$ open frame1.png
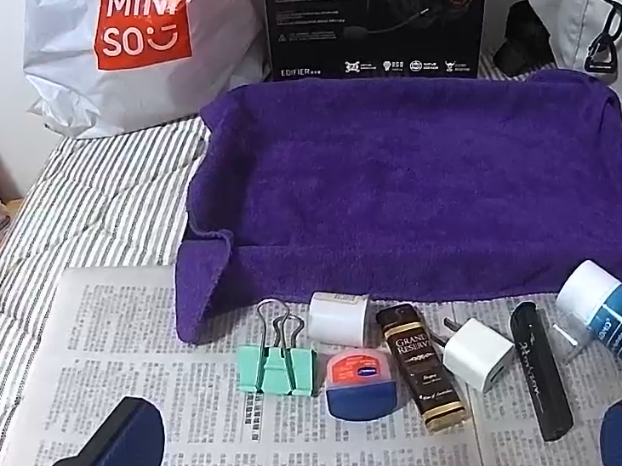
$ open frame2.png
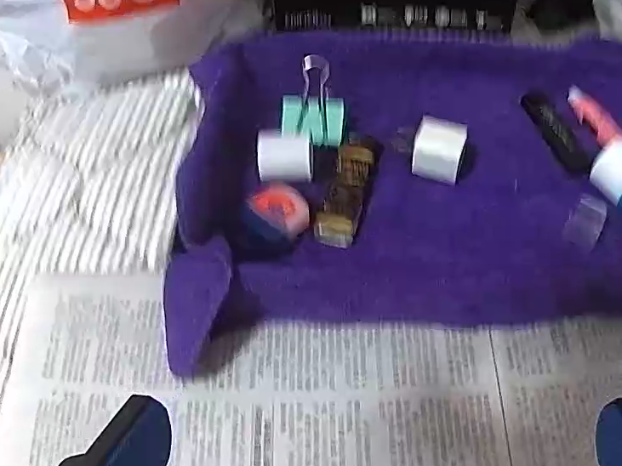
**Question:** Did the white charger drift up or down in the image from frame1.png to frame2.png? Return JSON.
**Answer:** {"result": "up"}

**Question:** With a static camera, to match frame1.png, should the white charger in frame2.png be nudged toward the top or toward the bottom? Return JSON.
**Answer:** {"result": "toward the bottom"}

